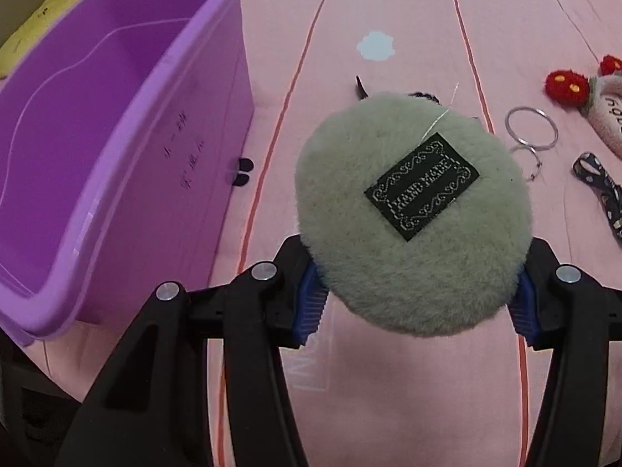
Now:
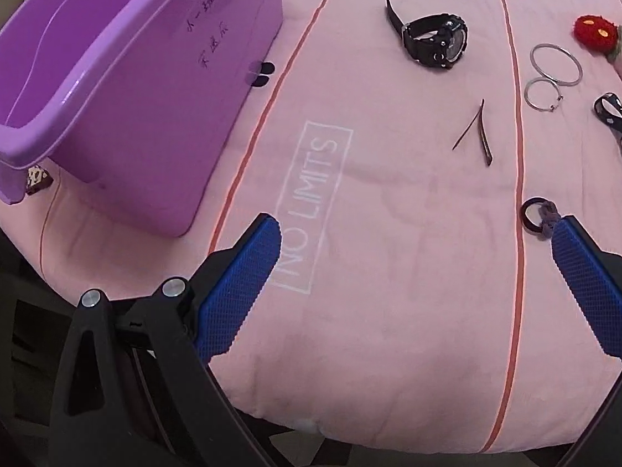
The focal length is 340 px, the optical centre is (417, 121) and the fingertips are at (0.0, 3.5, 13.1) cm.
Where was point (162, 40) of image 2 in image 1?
[144, 178]
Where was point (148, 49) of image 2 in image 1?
[134, 191]
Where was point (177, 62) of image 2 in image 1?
[161, 193]
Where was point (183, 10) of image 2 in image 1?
[159, 138]
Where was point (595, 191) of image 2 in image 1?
[581, 253]
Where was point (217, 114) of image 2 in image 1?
[205, 224]
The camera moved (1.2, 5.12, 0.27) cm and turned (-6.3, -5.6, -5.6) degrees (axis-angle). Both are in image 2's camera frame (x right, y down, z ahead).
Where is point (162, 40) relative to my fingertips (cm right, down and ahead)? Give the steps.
In image 1: (144, 178)
Lens distortion: too large to triangulate
Depth: about 16.1 cm
Right of the camera: about -15.7 cm
Down from the camera: about -5.0 cm
Offset = (right, down, depth) - fingertips = (-15.7, -5.0, 16.1) - (0.0, 3.5, 13.1) = (-15.7, -8.5, 3.0) cm
Between the fingers? no
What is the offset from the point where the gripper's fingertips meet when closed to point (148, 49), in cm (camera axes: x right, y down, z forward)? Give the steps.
In image 1: (134, 191)
Lens distortion: too large to triangulate
Depth: about 14.9 cm
Right of the camera: about -15.7 cm
Down from the camera: about -4.2 cm
Offset = (right, down, depth) - fingertips = (-15.7, -4.2, 14.9) - (0.0, 3.5, 13.1) = (-15.7, -7.7, 1.8) cm
Between the fingers? no
